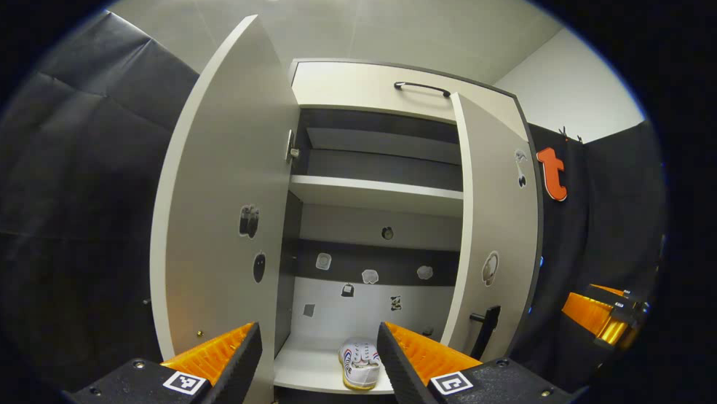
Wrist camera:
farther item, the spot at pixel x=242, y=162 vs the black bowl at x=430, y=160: no black bowl in this image
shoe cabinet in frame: 1
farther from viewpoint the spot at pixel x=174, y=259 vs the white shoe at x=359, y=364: the white shoe at x=359, y=364
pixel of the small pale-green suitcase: not in view
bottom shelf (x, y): x=306, y=370
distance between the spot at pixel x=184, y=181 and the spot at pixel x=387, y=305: 26.1 inches
